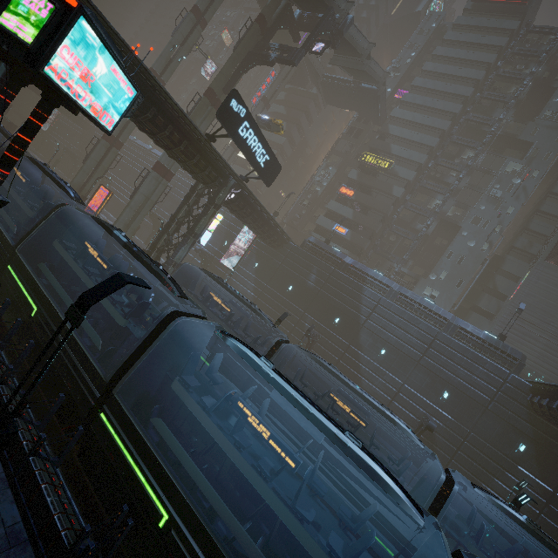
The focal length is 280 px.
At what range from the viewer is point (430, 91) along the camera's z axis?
1718 inches

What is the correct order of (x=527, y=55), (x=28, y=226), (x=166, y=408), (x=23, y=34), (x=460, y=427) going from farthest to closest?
(x=527, y=55) → (x=460, y=427) → (x=28, y=226) → (x=166, y=408) → (x=23, y=34)

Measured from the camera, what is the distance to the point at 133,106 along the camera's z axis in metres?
7.88

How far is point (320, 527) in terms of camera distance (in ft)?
21.1

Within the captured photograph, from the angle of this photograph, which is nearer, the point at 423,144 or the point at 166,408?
the point at 166,408

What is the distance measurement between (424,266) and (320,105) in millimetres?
38267

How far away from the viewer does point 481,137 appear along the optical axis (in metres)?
43.0

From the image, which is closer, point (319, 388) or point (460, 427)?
point (460, 427)

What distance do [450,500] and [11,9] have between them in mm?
17501

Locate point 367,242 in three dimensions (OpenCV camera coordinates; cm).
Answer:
(1292, -528, 4072)

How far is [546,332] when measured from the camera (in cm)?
3192

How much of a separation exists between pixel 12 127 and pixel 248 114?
49.5 meters

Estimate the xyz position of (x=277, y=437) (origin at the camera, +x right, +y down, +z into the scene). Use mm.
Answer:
(-28, 3405, 6004)

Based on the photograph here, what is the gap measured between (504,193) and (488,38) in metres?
24.5

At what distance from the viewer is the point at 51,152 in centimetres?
6306

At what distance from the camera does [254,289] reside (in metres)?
34.6

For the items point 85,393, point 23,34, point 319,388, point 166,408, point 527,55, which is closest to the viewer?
point 23,34

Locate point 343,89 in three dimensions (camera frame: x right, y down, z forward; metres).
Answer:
(10.26, -30.37, 44.69)

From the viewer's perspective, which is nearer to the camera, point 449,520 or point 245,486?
point 245,486

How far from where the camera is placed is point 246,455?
6.82m

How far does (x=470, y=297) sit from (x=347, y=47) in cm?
3543

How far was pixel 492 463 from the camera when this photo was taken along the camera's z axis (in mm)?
22453

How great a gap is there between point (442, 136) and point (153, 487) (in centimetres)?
5230
